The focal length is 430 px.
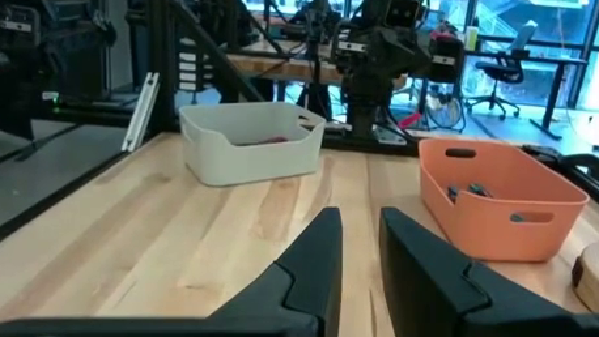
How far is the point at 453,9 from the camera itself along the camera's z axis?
13.123 feet

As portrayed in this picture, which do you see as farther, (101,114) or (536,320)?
(101,114)

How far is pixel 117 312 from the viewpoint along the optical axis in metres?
0.350

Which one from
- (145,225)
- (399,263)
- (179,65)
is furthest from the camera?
(179,65)

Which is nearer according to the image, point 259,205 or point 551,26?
point 259,205

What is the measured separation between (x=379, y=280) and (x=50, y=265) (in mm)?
304

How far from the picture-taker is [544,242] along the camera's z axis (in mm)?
426

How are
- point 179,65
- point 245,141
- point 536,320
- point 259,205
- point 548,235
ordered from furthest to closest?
point 179,65
point 245,141
point 259,205
point 548,235
point 536,320

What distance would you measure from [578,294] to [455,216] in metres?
0.136

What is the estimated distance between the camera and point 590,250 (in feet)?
1.367

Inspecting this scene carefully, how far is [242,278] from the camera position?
0.400 meters

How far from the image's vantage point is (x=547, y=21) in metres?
3.970

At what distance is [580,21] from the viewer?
155.33 inches

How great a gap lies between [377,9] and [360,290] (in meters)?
0.396

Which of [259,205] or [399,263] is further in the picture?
[259,205]

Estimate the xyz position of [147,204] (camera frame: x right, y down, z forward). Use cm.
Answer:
(-18.1, 4.3, 52.5)

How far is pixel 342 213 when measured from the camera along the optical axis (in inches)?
21.21

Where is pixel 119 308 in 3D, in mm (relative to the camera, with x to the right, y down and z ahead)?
(-144, 113, 355)

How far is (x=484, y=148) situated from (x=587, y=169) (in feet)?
0.889

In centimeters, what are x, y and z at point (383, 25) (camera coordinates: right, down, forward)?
(11.8, -20.0, 58.3)

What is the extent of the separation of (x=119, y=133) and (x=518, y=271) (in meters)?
0.693

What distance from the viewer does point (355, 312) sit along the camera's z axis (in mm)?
366

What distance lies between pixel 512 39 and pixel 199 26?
416.4cm
